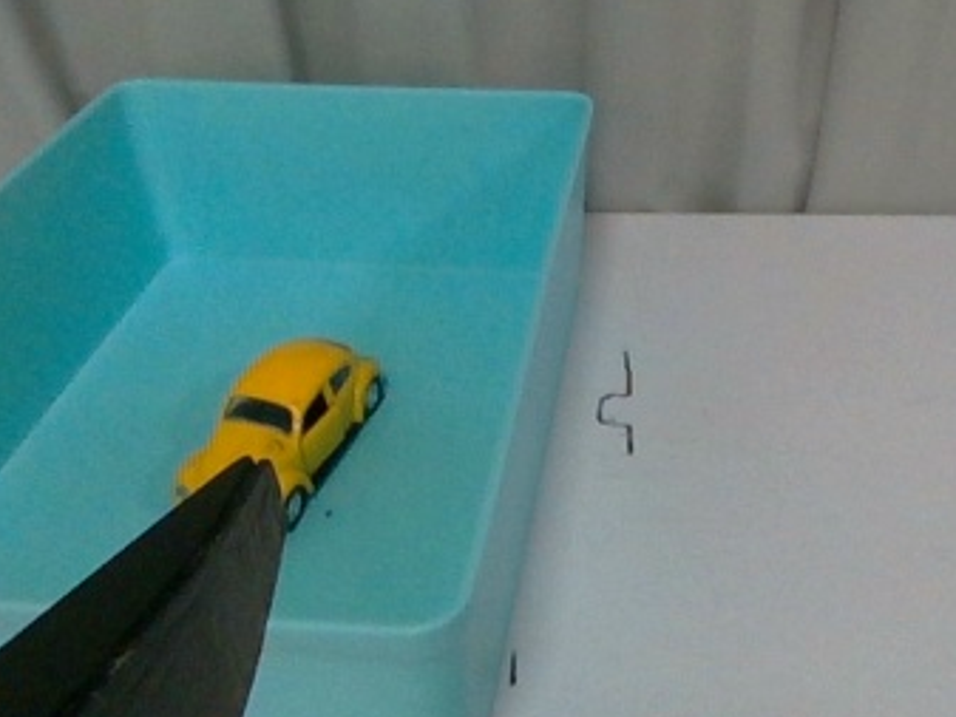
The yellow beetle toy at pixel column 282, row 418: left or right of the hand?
left
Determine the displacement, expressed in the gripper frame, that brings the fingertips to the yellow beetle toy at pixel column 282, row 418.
13.3 centimeters to the left, then 19.8 centimeters down, then 24.8 centimeters forward
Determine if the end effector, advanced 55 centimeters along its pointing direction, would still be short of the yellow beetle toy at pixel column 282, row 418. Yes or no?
no
